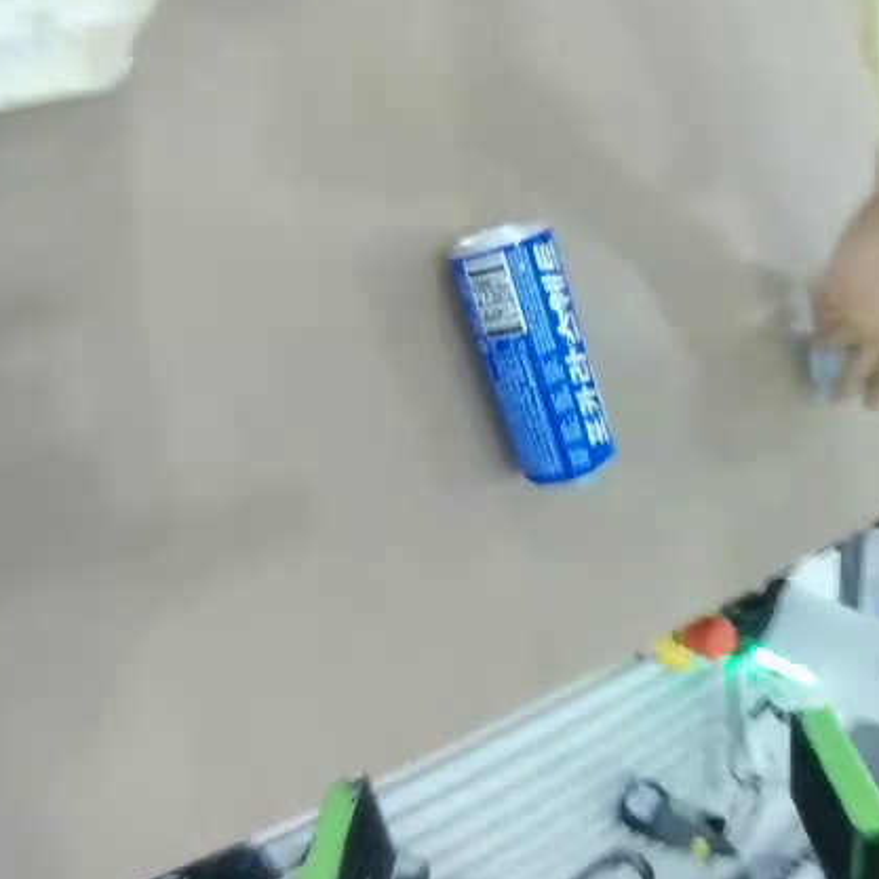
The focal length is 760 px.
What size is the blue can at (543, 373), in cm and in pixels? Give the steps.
Physical span ≈ 14.1 cm
Edges: (495, 227), (578, 477)
Span in pixels = √((578 - 495)² + (477 - 227)²) = 263 px
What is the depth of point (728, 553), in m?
0.64
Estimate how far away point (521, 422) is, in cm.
40.6
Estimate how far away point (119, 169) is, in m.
0.26
